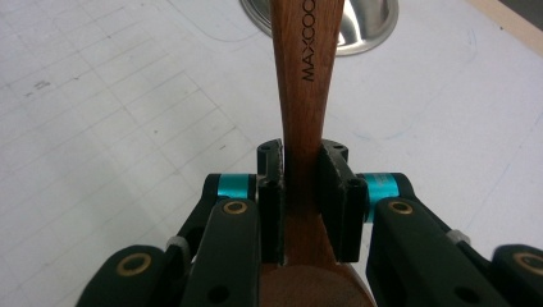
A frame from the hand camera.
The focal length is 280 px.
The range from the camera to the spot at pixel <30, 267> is 0.14m.
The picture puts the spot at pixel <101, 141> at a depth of 0.17m.
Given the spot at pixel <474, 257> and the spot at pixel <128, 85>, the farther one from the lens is the spot at pixel <128, 85>.
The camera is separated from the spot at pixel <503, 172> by 0.20m.
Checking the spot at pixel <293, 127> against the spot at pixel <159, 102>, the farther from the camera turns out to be the spot at pixel <159, 102>.
